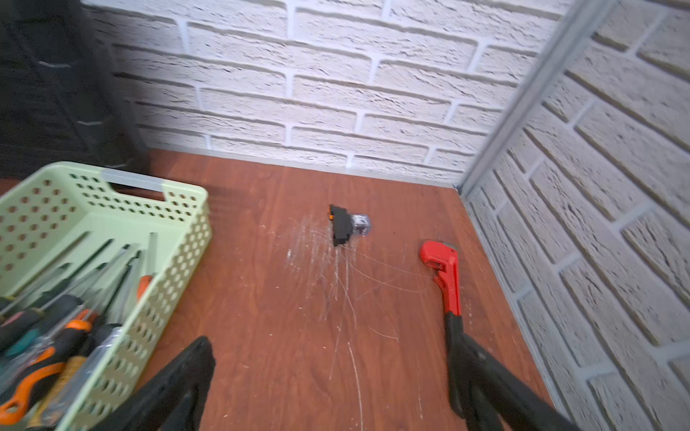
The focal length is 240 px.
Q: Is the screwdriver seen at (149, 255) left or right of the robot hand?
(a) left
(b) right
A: a
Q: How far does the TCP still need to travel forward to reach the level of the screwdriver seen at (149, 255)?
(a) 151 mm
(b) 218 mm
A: b
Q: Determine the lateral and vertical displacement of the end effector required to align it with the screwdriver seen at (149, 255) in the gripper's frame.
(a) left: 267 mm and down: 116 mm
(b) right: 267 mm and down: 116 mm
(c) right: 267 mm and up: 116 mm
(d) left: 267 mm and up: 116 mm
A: a
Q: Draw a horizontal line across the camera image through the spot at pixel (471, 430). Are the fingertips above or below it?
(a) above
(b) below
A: a
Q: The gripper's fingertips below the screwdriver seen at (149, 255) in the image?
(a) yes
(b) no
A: a
